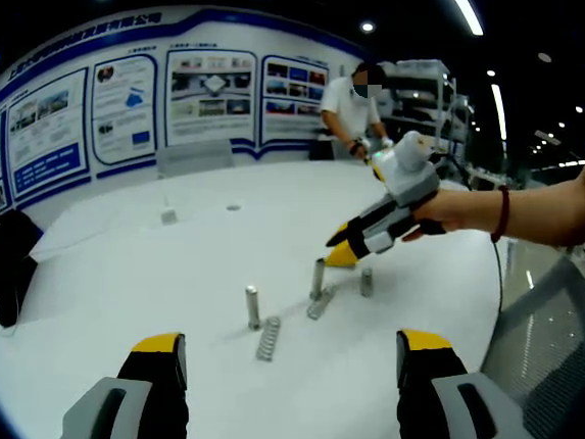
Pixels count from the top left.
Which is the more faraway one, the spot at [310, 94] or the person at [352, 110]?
the spot at [310, 94]

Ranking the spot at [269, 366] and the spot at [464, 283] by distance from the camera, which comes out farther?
the spot at [464, 283]

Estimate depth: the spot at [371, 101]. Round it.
about 147 cm

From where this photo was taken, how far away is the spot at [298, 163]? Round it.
about 125 cm

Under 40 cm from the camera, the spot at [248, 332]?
yes

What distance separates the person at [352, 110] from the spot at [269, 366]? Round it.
about 165 cm

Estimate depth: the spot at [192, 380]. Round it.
about 15 cm

